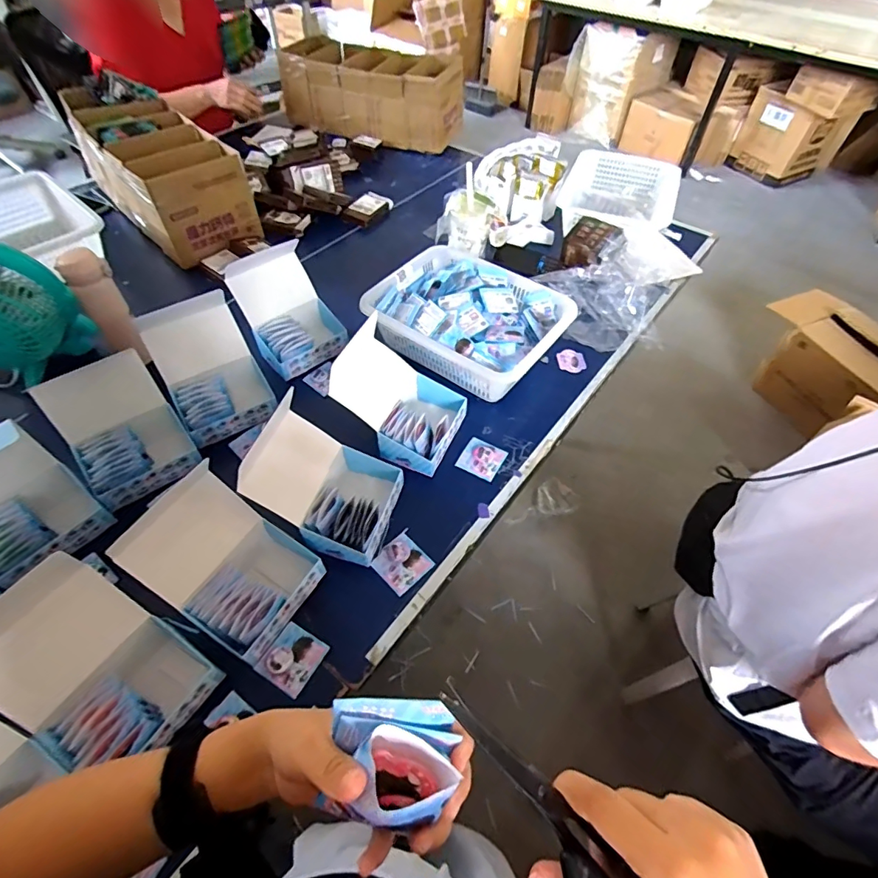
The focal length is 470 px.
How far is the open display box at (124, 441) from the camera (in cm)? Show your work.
Edge pixels: (79, 368), (157, 491)
Actual span ≈ 21.3 cm
Apparent span = √((157 − 79)² + (491 − 368)²) = 146 px
Distance from the camera = focal length × actual span / apparent span = 470 × 21.3 / 146 = 68.6 cm
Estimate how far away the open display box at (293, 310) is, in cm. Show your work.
Edge pixels: (253, 253), (316, 367)
Actual span ≈ 24.4 cm
Apparent span = √((316 − 253)² + (367 − 253)²) = 130 px
Distance from the camera = focal length × actual span / apparent span = 470 × 24.4 / 130 = 88.2 cm
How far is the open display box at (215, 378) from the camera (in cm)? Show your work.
Edge pixels: (178, 302), (239, 433)
Actual span ≈ 24.1 cm
Apparent span = √((239 − 178)² + (433 − 302)²) = 145 px
Distance from the camera = focal length × actual span / apparent span = 470 × 24.1 / 145 = 78.1 cm
